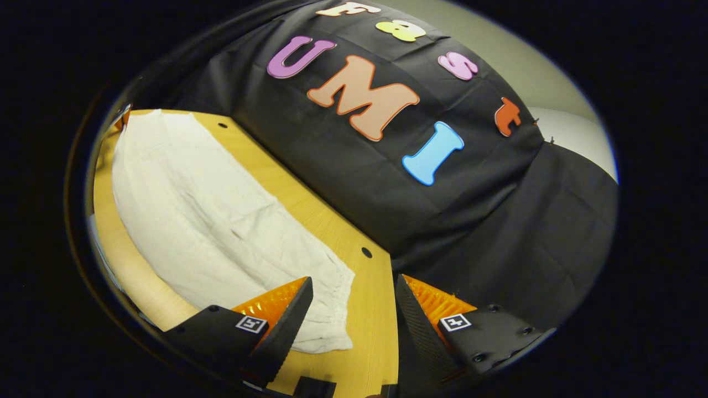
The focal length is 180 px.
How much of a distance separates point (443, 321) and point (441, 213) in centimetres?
77.5

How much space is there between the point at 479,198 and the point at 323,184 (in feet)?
2.555

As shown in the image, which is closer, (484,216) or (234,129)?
(234,129)

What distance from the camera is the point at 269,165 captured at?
636 millimetres

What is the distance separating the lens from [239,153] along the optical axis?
1.687ft

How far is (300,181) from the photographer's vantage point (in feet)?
2.416

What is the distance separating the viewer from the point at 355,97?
0.570 m

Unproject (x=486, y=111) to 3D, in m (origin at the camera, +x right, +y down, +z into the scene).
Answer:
(0.643, -0.511, 0.575)

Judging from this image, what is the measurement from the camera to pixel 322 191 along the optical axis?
75.1 centimetres

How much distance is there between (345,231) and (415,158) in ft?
1.427

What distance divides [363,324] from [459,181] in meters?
0.738

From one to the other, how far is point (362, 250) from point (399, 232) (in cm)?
22.2

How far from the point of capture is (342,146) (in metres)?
0.665

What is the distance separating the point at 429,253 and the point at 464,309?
0.851 meters

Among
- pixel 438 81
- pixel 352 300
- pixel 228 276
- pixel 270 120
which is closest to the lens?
pixel 228 276

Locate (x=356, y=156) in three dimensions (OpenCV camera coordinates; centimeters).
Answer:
(0.6, -21.0, 67.5)

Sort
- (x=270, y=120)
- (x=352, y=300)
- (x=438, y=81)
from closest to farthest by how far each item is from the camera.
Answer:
(x=352, y=300) → (x=438, y=81) → (x=270, y=120)

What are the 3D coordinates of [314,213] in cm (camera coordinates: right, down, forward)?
(-14.6, 4.2, 62.7)

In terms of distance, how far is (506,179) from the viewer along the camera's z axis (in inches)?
28.48

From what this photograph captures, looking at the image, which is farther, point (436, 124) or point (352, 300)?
point (436, 124)

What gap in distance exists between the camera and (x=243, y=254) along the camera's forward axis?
26.2 cm

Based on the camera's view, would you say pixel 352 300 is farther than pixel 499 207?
No

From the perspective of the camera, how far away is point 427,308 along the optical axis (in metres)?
0.092
